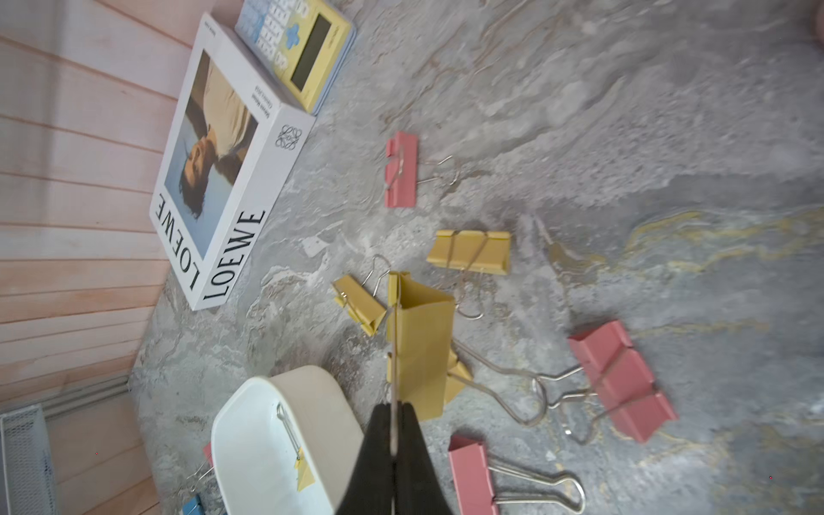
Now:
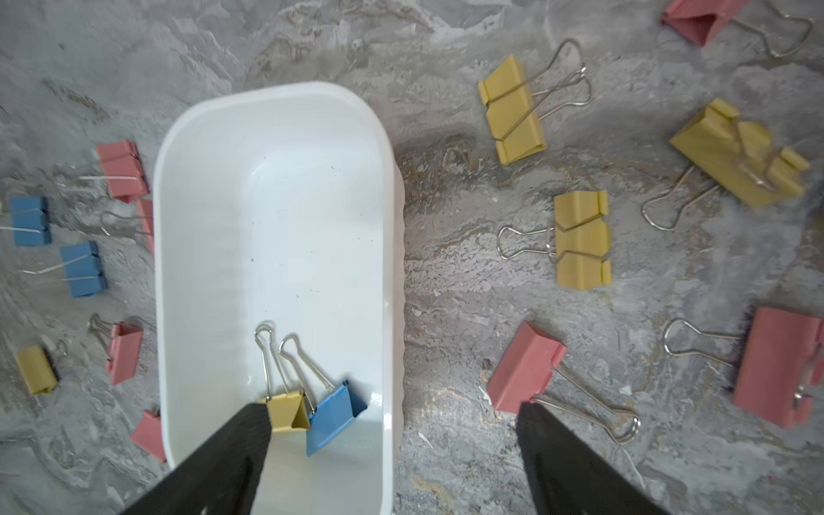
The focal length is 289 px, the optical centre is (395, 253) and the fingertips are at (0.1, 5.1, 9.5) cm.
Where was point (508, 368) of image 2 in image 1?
[461, 483]
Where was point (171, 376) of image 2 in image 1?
out of view
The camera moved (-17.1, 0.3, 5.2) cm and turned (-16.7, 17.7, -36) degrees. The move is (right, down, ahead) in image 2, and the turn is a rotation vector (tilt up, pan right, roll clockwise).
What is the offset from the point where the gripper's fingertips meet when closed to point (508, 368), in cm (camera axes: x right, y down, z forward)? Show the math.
Same point in image 1: (461, 483)
Lens distortion: small
Corrected for the turn = (461, 483) rotated by (16.7, -17.7, 36) degrees = (266, 349)
Parallax in x = 266 − 508 = -242 px
Pixels from centre = 266 − 395 = -129 px
Depth = (focal length × move right − pixels from centre × move ahead) ÷ parallax = (289 × (-17.1) − (-129) × 5.2) ÷ (-242) = (-4941.9 − (-670.8)) ÷ (-242) = -4271.1 ÷ (-242) = 17.6 cm
Right of the camera ≈ 6.9 cm
Down from the camera ≈ 6.6 cm
Offset = (right, down, depth) − fingertips = (6.9, 6.6, 17.6) − (0.1, 5.1, 9.5) = (6.8, 1.5, 8.1) cm
Between the fingers? no
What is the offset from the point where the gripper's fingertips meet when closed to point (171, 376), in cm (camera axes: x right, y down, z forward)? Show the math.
Same point in image 1: out of view, so can't triangulate
Depth by eye ≈ 19.4 cm
Right of the camera ≈ -15.1 cm
Down from the camera ≈ 7.7 cm
Offset = (right, down, depth) − fingertips = (-15.1, 7.7, 19.4) − (0.1, 5.1, 9.5) = (-15.2, 2.6, 9.9) cm
Between the fingers? no
